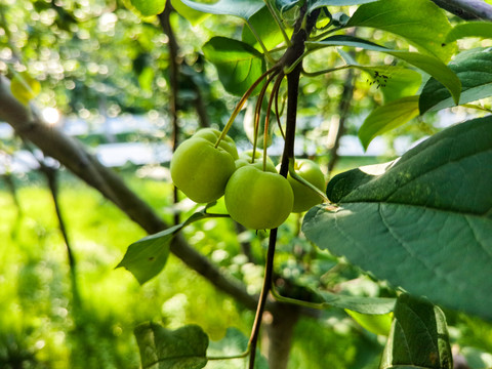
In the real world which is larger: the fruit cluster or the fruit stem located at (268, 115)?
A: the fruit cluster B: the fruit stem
A
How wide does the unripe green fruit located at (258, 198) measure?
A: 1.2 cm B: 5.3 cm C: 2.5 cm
C
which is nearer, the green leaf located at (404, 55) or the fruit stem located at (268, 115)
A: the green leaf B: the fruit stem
A
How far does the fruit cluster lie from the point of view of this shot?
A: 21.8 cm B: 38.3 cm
A
